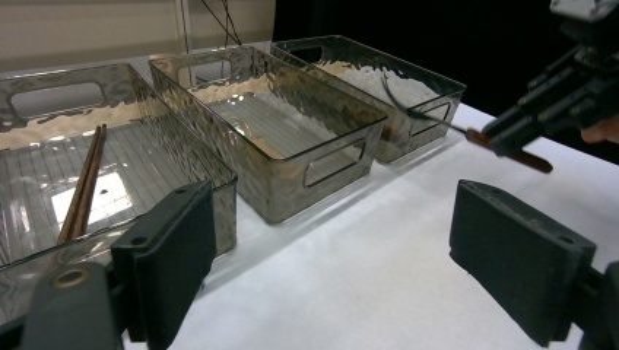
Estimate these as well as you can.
- the fork at pixel 476,137 camera distance (metres): 0.30
- estimated 3D distance, the point at 481,261 to the fork at pixel 476,137 (metres): 0.25
- the point at 124,180 rearward offset from the point at 263,318 (metres): 0.10
- farther one between the point at 481,261 and the point at 527,107: point at 527,107
- farther target (the point at 323,304, the point at 158,98): point at 158,98
